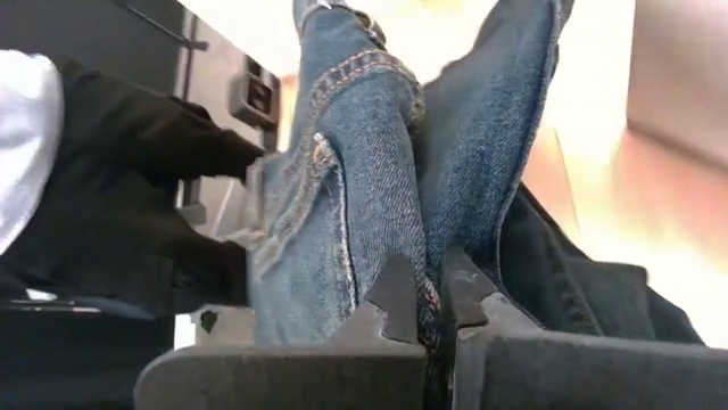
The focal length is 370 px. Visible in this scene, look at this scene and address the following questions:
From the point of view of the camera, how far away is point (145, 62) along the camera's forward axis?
2.14 metres

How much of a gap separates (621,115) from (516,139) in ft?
0.62

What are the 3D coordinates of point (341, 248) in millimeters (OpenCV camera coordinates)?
(-8, 13, 114)

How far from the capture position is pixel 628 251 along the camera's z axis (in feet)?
0.74

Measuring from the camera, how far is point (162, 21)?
2277 mm

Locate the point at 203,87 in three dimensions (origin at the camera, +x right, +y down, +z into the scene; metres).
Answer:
(-0.994, -0.729, 2.200)

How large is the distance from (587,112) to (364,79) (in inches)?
8.17

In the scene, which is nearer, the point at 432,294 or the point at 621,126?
the point at 432,294

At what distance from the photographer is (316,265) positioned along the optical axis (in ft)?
0.39

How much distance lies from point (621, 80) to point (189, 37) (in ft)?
9.08

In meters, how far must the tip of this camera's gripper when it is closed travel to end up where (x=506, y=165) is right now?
0.04

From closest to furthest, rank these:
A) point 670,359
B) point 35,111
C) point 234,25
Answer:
point 670,359
point 234,25
point 35,111

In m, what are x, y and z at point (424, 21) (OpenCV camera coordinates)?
(0.056, -0.183, 0.357)

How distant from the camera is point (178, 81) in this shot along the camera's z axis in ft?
7.52

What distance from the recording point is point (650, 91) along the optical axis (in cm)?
21.9

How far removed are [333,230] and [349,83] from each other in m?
0.05

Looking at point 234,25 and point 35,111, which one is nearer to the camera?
point 234,25

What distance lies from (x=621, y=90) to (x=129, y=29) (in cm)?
258.1

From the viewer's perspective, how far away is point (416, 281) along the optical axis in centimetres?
8.5

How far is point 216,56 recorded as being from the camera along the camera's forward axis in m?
2.21

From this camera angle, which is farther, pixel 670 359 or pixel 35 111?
pixel 35 111

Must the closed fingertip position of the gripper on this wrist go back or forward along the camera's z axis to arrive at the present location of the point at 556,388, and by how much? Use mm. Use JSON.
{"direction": "back", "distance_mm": 75}

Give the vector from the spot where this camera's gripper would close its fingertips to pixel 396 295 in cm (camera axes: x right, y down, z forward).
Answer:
(-0.5, -0.1, -3.4)

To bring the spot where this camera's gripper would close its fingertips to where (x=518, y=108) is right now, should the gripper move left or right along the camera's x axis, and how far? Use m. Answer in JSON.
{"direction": "right", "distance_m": 0.035}

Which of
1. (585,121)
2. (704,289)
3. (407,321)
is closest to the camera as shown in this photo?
(407,321)

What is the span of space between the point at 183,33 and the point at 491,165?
112.36 inches

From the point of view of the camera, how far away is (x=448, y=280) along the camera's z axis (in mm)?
82
